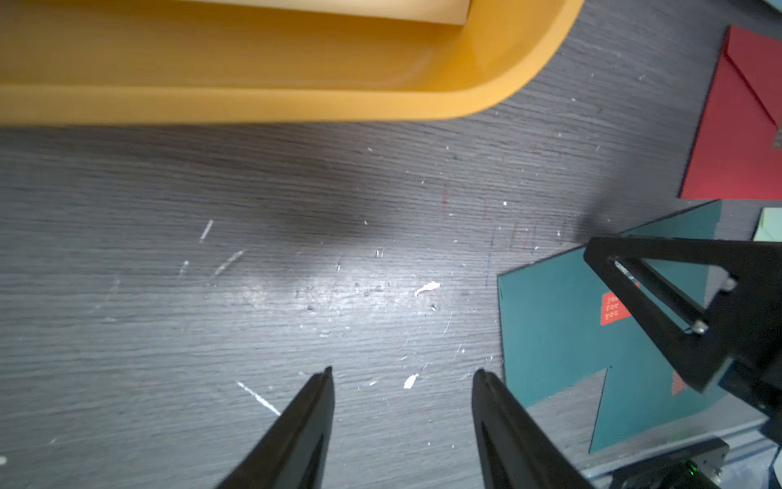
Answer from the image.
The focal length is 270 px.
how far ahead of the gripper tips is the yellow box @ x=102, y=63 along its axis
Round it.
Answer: 5cm
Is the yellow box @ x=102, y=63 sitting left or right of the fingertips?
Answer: Left
